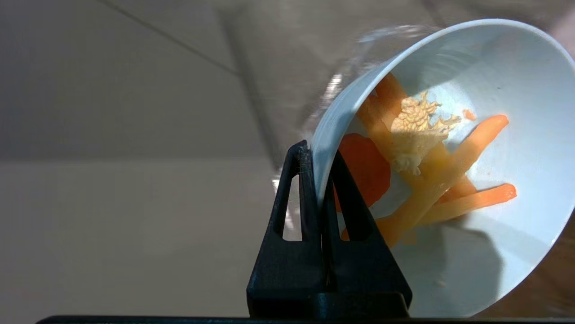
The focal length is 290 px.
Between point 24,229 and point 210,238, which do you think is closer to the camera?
point 24,229

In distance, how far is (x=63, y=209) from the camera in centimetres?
21.2

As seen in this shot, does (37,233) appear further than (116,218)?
No

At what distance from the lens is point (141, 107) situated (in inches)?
12.76

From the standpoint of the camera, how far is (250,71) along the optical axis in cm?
46.6

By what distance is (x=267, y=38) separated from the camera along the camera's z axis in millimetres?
475

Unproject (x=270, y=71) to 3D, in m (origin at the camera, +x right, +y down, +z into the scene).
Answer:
(-0.029, -0.153, 0.473)

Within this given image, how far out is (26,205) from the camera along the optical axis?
19.3cm

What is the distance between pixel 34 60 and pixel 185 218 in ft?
0.623

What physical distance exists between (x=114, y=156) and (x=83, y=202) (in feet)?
0.185

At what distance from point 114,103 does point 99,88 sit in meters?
0.018

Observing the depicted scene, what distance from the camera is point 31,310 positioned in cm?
17.3

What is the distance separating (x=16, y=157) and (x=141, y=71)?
18.0 cm

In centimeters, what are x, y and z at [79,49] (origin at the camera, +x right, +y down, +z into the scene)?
(-20.5, -11.5, 28.4)

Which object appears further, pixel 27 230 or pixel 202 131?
pixel 202 131

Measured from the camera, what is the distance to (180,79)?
391mm

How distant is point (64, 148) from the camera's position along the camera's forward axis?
231 millimetres
